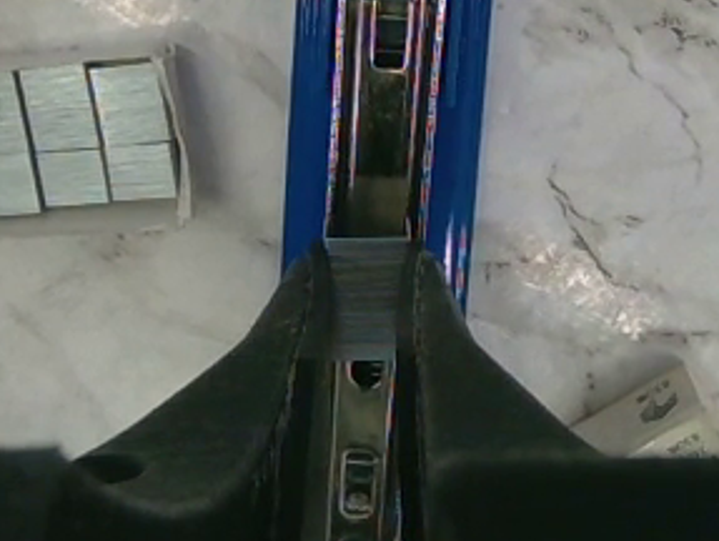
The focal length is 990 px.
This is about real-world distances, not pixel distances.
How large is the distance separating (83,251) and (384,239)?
7.0cm

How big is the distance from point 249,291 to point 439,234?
1.57 inches

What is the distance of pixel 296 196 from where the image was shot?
0.583 feet

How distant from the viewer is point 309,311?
0.121m

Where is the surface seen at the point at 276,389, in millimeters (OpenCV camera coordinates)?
(-8, 11, 98)

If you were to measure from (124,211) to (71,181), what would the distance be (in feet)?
0.037

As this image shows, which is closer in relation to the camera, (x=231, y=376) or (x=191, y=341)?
(x=231, y=376)

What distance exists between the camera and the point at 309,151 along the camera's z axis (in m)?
0.172

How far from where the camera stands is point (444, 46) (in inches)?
6.29

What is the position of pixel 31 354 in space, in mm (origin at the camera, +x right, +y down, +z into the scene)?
(-65, 16, 203)

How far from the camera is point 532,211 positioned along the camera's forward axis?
0.598ft

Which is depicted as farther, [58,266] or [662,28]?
[58,266]

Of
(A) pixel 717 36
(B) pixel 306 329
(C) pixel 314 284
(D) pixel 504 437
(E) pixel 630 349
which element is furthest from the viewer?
(E) pixel 630 349

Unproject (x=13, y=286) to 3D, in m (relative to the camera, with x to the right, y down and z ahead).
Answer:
(-0.067, 0.003, 0.197)

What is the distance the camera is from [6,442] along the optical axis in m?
0.213

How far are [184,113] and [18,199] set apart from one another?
35 mm

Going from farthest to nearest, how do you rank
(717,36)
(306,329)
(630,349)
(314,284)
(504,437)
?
(630,349) → (717,36) → (314,284) → (306,329) → (504,437)

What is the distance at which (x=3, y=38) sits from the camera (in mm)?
175

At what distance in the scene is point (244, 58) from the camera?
0.174 metres

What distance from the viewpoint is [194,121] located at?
0.180 meters

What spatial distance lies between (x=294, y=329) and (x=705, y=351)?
108 millimetres
